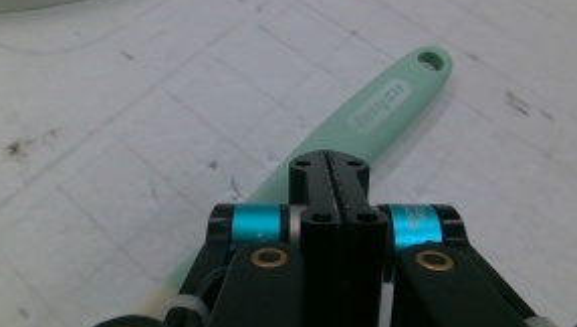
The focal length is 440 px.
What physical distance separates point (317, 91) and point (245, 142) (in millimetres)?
28

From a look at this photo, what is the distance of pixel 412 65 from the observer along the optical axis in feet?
0.440

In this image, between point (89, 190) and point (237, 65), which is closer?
point (89, 190)

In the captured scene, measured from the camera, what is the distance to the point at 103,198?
0.362 ft

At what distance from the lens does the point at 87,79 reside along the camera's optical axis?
129 millimetres

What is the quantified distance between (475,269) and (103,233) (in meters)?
0.083

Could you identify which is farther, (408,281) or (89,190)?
(89,190)

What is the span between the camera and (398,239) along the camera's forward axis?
0.258ft

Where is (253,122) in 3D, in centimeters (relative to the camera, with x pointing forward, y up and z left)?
(12.6, 1.2, 1.0)

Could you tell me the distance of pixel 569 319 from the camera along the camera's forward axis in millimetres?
104

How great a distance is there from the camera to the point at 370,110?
0.124 m

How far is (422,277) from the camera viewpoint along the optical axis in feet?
0.215

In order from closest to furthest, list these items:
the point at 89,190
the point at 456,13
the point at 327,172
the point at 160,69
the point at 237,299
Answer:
the point at 237,299 → the point at 327,172 → the point at 89,190 → the point at 160,69 → the point at 456,13

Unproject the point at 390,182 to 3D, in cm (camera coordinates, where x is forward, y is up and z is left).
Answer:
(11.6, -0.5, -2.7)

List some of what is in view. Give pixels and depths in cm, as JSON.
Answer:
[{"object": "mint-green tool handle", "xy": [384, 107], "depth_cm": 12.5}]

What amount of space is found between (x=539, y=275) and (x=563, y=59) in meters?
0.080

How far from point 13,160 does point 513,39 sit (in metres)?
0.161

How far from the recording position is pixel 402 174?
0.121 m
